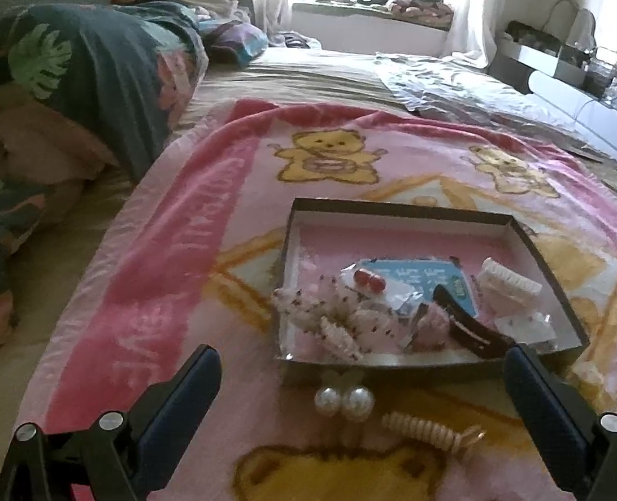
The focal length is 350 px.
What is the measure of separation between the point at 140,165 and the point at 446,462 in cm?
50.8

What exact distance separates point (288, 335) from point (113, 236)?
265mm

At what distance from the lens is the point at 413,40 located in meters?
2.425

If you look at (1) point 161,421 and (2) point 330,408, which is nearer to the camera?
(1) point 161,421

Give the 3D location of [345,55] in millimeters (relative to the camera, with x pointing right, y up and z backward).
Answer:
(149, 941, -1483)

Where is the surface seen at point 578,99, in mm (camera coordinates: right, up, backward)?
(1590, 941, -1484)

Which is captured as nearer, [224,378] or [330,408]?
[330,408]

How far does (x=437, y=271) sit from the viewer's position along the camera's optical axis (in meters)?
0.375

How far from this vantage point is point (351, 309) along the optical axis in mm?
296

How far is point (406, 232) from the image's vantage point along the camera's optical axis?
43.1cm

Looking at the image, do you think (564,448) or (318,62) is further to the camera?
(318,62)

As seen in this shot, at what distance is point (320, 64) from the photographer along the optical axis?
4.112 feet

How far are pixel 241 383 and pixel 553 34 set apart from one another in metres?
3.495

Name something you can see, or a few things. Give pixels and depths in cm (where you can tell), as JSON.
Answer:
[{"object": "shallow dark-rimmed box", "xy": [406, 208], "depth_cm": 42.3}, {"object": "beige spiral hair tie", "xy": [426, 431]}, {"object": "blanket", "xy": [163, 256], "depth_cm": 38.8}, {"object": "frilly scrunchie", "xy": [330, 316], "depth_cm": 28.8}]

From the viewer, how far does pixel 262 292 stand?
35.4 cm

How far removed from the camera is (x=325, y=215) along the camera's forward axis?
428 millimetres

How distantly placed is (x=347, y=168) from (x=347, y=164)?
0.053 feet

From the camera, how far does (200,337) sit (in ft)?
1.005
